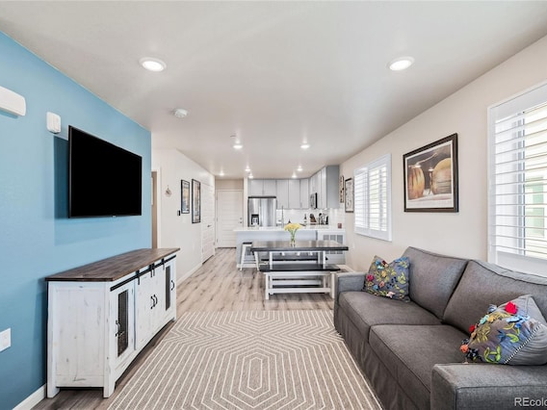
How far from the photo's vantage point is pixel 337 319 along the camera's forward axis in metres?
2.99

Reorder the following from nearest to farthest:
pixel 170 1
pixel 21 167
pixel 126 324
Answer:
pixel 170 1, pixel 21 167, pixel 126 324

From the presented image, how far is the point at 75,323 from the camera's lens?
6.56 feet

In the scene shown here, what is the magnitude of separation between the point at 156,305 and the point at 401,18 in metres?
3.05

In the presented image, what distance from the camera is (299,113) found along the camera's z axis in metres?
3.07

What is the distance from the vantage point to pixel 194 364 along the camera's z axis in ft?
7.89

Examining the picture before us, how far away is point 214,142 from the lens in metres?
4.36

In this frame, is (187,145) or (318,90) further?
(187,145)

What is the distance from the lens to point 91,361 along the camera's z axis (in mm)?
1999

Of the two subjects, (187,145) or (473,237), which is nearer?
(473,237)

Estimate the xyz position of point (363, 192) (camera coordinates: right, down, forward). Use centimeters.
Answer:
(163, -24, 512)

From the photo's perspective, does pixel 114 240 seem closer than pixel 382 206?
Yes

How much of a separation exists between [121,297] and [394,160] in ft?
12.0

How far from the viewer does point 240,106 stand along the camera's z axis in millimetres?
2845

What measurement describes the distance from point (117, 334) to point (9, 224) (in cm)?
105

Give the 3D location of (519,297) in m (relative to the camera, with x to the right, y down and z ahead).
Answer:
(1.32, 0.50, 1.52)

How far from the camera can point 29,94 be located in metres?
1.89

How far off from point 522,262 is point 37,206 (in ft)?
11.2

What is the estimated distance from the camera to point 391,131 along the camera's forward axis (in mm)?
3948

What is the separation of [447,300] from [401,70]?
1809 millimetres

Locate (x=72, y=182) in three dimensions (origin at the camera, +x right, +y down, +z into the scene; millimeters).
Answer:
(-1531, -173, 2103)

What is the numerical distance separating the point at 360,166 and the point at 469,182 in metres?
2.81

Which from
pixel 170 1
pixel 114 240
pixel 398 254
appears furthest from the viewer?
pixel 398 254
